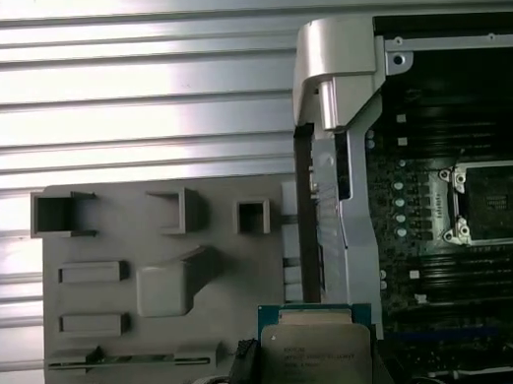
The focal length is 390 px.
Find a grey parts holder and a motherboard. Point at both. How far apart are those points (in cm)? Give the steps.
Grey parts holder: pixel (154, 296), depth: about 21.7 cm
Motherboard: pixel (488, 192), depth: about 35.1 cm
Gap across the image: about 26.2 cm
Depth gap = 35.1 - 21.7 = 13.4 cm
Total distance = sqrt(gap across the image^2 + depth gap^2) = sqrt(26.2^2 + 13.4^2) = 29.4 cm
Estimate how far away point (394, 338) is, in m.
0.344
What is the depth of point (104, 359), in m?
0.342
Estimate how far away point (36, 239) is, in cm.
36.0
